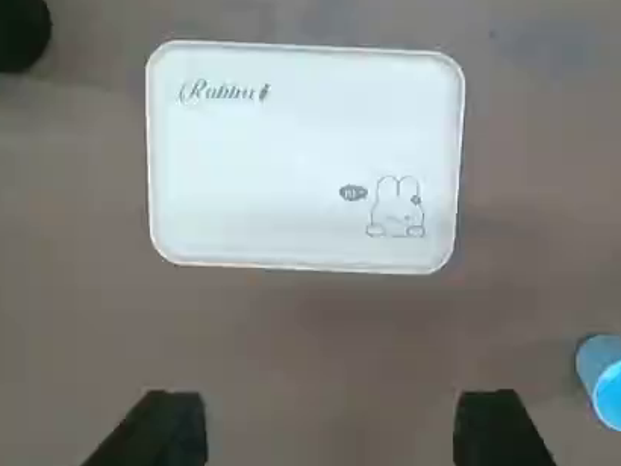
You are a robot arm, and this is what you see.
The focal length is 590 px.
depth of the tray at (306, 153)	0.587 m.
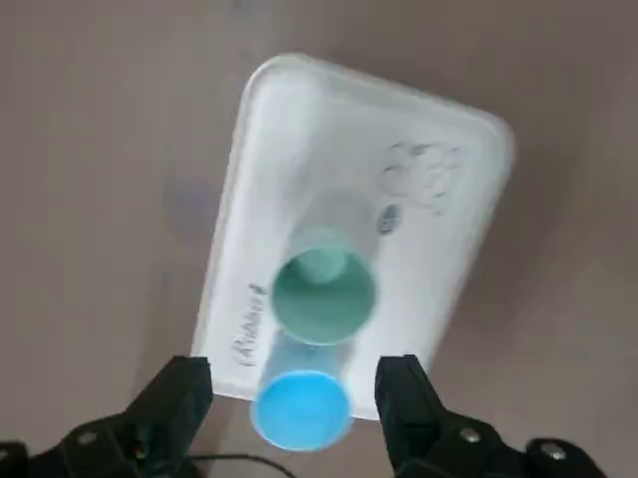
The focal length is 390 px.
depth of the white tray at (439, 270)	0.353 m.
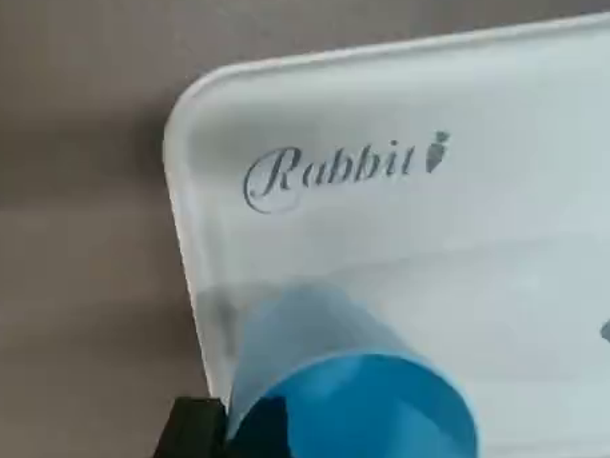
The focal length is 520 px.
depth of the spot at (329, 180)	0.224 m.
